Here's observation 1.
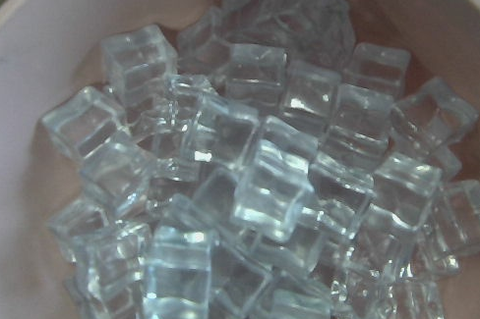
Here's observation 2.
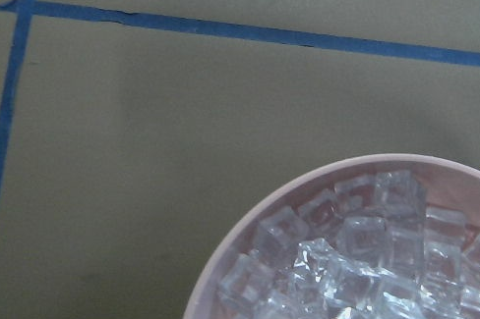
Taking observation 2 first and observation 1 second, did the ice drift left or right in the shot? Left.
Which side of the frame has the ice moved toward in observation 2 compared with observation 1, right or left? Right.
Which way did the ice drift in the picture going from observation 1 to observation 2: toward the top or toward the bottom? Toward the bottom.
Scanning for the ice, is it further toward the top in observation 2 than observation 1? No.
